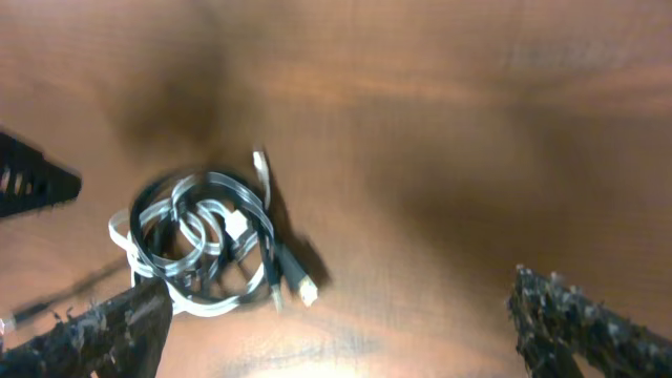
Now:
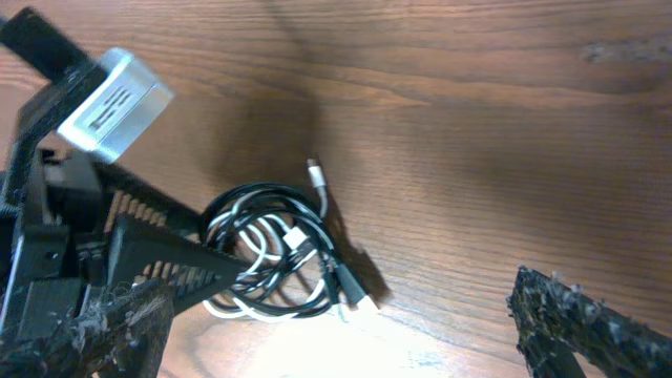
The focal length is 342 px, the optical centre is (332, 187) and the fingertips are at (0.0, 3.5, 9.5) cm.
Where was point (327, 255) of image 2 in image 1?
[269, 244]
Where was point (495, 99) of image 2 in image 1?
[429, 94]
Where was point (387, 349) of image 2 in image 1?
[328, 337]
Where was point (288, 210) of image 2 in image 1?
[230, 197]
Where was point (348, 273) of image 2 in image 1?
[290, 260]
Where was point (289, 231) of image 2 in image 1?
[230, 216]
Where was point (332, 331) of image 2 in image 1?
[272, 323]
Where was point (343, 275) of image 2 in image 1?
[285, 263]
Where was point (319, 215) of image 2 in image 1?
[263, 203]
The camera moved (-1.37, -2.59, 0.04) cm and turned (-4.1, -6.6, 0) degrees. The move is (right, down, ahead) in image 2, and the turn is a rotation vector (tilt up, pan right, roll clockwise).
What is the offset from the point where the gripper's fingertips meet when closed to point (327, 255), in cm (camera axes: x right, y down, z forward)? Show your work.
In image 1: (269, 244)
Lens distortion: small
With the camera's turn undone = (269, 244) rotated by (4.1, 6.6, 0) degrees = (309, 218)
Parallax in y = 218 - 255 = -37 px
Pixels from centre = 218 - 187 = 31 px
Depth = (focal length * move down - pixels from centre * move ahead) / parallax = (342 * (-2.59) - 31 * 0.04) / (-37) = (-885.78 - 1.24) / (-37) = -887.02 / (-37) = 24.0 cm
Right of the camera = (x - centre x) * depth / focal length = (327 - 332) * 24.0 / 342 = -0.4 cm
Down from the camera = (y - centre y) * depth / focal length = (255 - 187) * 24.0 / 342 = 4.8 cm
Offset = (right, down, depth) - fingertips = (-0.4, 4.8, 24.0) - (0.0, 3.5, 9.5) = (-0.4, 1.3, 14.5) cm
Would closing now pinch that exact spot? no
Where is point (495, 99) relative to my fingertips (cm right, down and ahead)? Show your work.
In image 1: (429, 94)
Lens distortion: small
With the camera's turn undone = (429, 94) rotated by (4.1, 6.6, 0) degrees = (476, 63)
Parallax in y = 63 - 99 = -36 px
Pixels from centre = 63 - 187 = -124 px
Depth = (focal length * move down - pixels from centre * move ahead) / parallax = (342 * (-2.59) - (-124) * 0.04) / (-36) = (-885.78 - (-4.96)) / (-36) = -880.82 / (-36) = 24.5 cm
Right of the camera = (x - centre x) * depth / focal length = (495 - 332) * 24.5 / 342 = 11.7 cm
Down from the camera = (y - centre y) * depth / focal length = (99 - 187) * 24.5 / 342 = -6.3 cm
Offset = (right, down, depth) - fingertips = (11.7, -6.3, 24.5) - (0.0, 3.5, 9.5) = (11.7, -9.8, 15.0) cm
Would closing now pinch that exact spot? no
